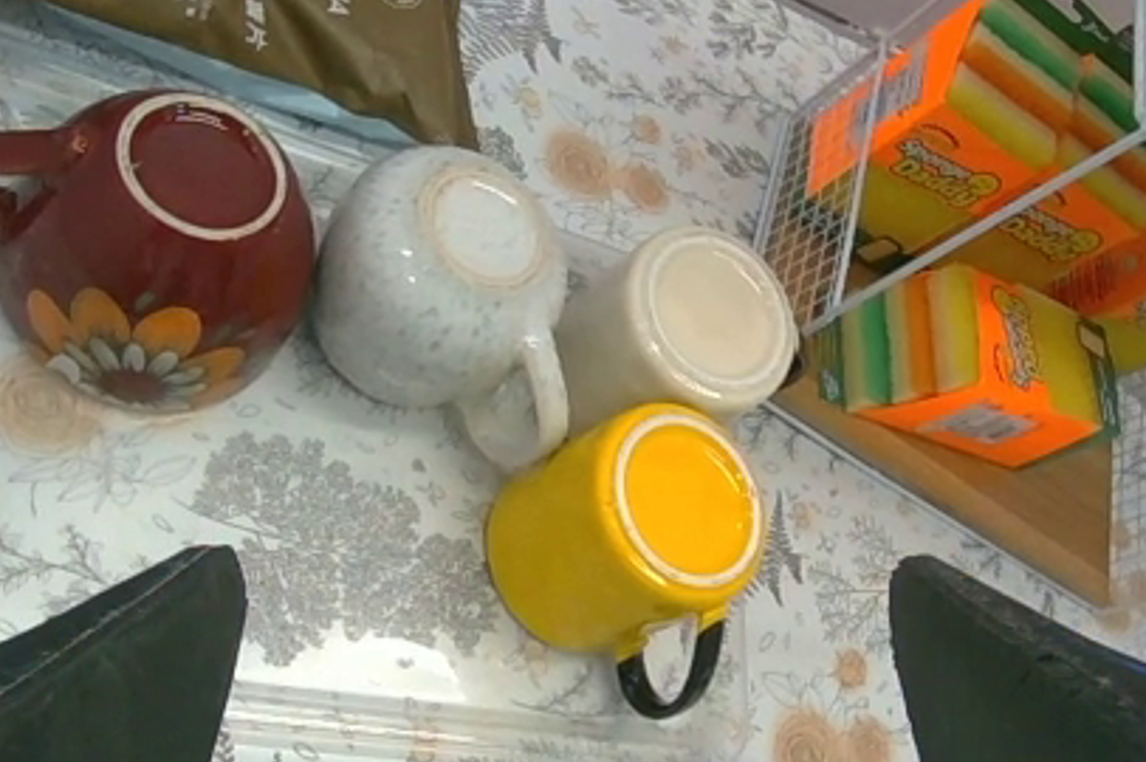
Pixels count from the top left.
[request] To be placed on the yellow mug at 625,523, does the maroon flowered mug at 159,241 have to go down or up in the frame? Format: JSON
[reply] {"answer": "down"}
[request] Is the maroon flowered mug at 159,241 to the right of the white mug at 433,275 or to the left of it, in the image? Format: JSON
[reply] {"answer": "left"}
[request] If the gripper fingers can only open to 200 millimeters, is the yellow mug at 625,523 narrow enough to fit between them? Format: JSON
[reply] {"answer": true}
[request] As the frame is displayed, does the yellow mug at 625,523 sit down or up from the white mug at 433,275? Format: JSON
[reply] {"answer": "down"}
